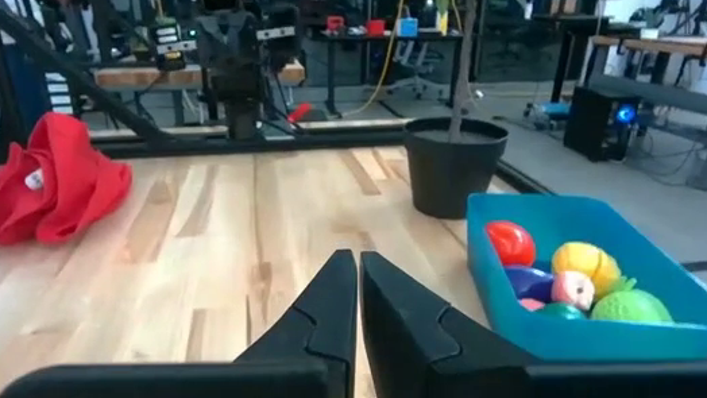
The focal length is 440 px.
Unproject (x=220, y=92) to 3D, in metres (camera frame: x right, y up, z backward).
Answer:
(-0.213, 0.170, -0.688)

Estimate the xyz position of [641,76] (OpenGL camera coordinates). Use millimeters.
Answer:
(2321, 994, -3670)

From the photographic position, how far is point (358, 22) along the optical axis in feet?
13.208

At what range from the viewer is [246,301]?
1.203 feet

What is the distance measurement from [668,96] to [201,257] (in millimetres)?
3471

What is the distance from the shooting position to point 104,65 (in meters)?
1.582

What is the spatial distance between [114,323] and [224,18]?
368 mm

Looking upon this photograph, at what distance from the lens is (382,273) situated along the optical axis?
0.092 metres

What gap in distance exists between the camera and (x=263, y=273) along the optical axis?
1.332ft

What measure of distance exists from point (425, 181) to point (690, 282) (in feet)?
0.852

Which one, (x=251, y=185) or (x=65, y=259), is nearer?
(x=65, y=259)

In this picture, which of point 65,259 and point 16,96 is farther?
point 16,96

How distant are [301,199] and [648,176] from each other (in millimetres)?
3155

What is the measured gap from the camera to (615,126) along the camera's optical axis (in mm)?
3161

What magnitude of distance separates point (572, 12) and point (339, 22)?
6.336 feet

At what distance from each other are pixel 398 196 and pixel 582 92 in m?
3.293

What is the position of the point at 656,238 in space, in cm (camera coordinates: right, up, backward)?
(147.7, -19.1, -223.5)

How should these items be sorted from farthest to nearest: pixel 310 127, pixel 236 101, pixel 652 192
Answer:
pixel 652 192
pixel 310 127
pixel 236 101

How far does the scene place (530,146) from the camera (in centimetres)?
356.3

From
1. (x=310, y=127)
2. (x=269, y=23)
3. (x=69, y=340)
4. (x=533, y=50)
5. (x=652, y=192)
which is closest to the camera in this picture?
(x=69, y=340)

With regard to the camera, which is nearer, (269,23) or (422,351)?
(422,351)

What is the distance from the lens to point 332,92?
4.182m

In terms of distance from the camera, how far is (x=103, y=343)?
1.023ft
